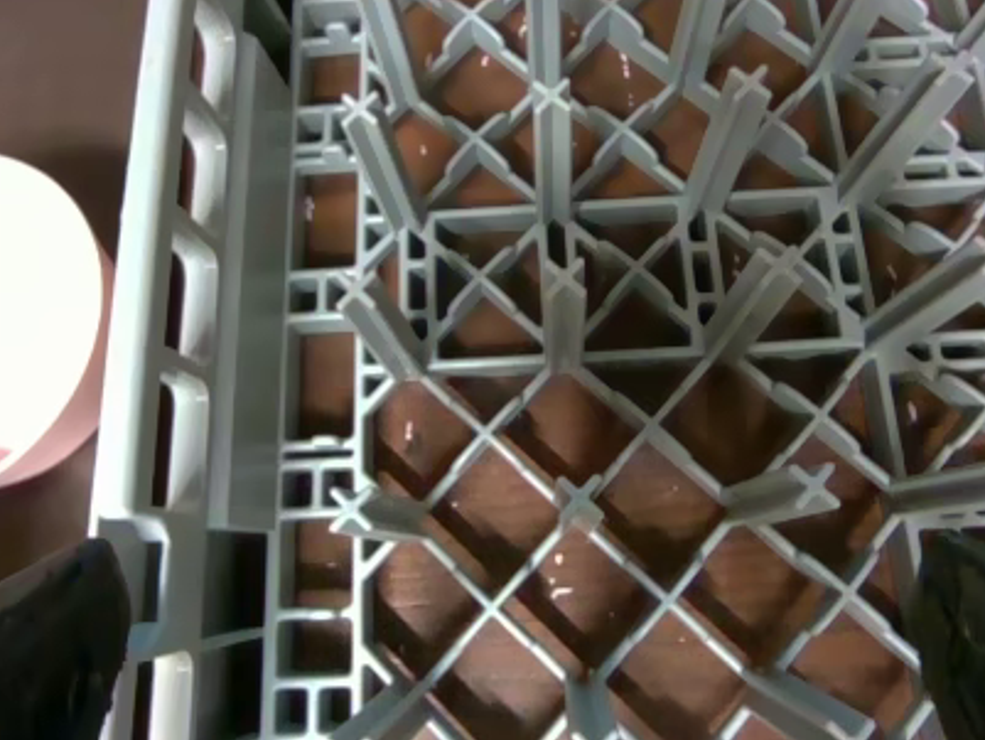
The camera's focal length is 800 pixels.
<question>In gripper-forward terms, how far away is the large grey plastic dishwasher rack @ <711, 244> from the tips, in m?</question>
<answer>About 0.192 metres.</answer>
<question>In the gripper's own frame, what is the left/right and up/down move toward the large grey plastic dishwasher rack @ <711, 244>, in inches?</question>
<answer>Right by 2.8 inches; down by 0.9 inches.</answer>
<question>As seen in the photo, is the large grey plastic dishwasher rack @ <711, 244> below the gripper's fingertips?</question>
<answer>No.</answer>
